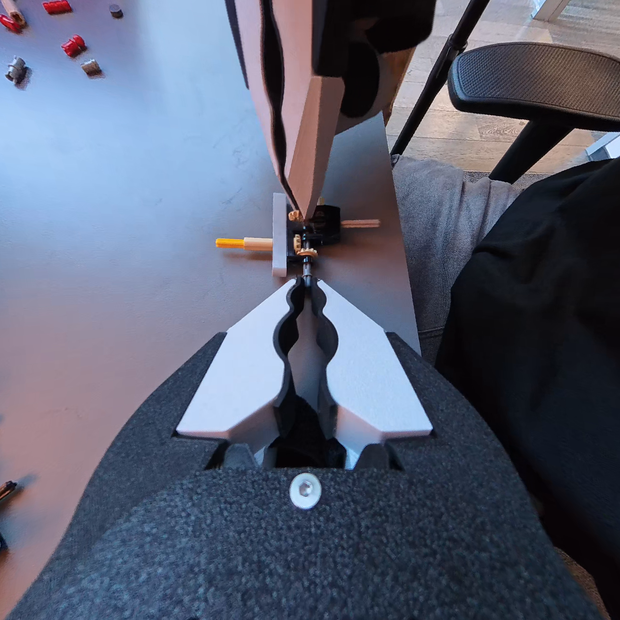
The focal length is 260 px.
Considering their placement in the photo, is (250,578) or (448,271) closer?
(250,578)

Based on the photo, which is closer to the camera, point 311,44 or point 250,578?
point 250,578

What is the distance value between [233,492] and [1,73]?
0.283 meters

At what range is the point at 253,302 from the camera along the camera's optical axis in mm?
148

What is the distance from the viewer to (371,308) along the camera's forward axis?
0.510ft

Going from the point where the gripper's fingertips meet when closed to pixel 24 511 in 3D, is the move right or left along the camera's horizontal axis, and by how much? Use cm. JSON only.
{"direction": "left", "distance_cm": 12.4}

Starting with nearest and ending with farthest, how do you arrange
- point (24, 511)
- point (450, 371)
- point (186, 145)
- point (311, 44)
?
point (311, 44) < point (24, 511) < point (186, 145) < point (450, 371)

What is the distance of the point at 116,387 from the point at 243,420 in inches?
4.03

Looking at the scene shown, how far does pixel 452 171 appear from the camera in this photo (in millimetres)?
367

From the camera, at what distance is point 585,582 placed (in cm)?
29.4

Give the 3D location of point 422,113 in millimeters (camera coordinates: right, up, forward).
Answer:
(235, 409, 541)

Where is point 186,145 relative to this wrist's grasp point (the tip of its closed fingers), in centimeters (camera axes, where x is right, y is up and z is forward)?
(-8.0, 9.2, 1.6)

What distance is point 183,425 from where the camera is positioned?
65 millimetres

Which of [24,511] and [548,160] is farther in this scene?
[548,160]

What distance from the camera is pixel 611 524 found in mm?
137

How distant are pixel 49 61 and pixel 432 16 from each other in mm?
236

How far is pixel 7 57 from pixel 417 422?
31.2 centimetres

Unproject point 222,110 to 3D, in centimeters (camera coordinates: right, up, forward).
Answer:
(-6.0, 13.6, 17.8)

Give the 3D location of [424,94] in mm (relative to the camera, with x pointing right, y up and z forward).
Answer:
(224, 421, 509)

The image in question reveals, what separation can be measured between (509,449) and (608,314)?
12.4 centimetres

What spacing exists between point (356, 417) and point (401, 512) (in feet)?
0.074

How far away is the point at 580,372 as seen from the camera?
6.59 inches

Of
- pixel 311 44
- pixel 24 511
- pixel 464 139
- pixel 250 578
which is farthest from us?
pixel 464 139

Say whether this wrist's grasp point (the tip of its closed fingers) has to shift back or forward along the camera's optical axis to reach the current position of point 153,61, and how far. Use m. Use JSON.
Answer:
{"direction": "forward", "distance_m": 0.029}

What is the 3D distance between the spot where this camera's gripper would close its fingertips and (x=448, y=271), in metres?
0.234

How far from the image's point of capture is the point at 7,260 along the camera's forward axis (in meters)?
0.138

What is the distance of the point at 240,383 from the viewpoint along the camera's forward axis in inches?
2.99
